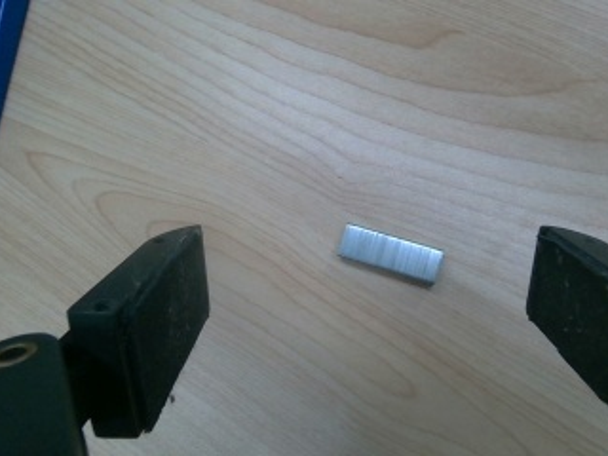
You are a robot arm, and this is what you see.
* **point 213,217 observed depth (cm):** 17.3
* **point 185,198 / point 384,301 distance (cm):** 9.3
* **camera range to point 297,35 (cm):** 17.8
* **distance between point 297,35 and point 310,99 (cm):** 3.1
